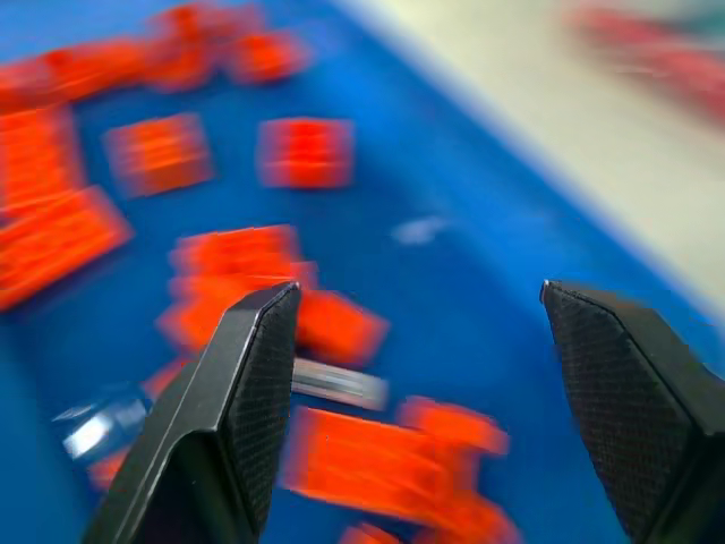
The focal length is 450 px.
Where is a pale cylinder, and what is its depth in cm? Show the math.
Position in the image: (338, 384)
Opposite edges: (335, 401), (343, 369)
Size in the image = √((343 - 335)² + (401 - 369)²) = 33 px
Actual size ≈ 1.2 cm
Depth = focal length × actual size / size in the image = 450 × 1.2 / 33 = 16.4 cm
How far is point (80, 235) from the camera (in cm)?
18.6
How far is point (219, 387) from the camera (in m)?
0.063
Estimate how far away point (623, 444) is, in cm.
7.1
